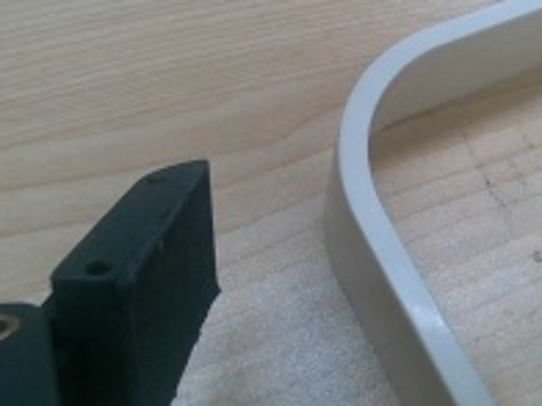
**Question:** How far is the point at (471, 169) from where the picture was taken? No need to be exact.
**Answer:** 15cm

**Question:** Depth of the point at (159, 274) from the viewer? No need to be exact.
**Answer:** 8cm

**Question:** From the camera, how far is the point at (322, 401)? No need to be exact.
**Answer:** 13cm

**Question:** distance the point at (322, 401) and the point at (17, 238)
No need to be exact.
**Answer:** 8cm

**Question:** is the camera less than 5cm away from the point at (446, 349)
Return a boolean.
**Answer:** false

**Question:** Report the depth value at the point at (183, 189). No need to be exact.
**Answer:** 9cm

**Question:** Report the point-to-point distance between the point at (471, 169) and the point at (183, 189). No need to be exact.
**Answer:** 9cm

**Question:** Measure the point at (159, 274) to the point at (446, 349), straight line. No need to be exact.
**Answer:** 5cm

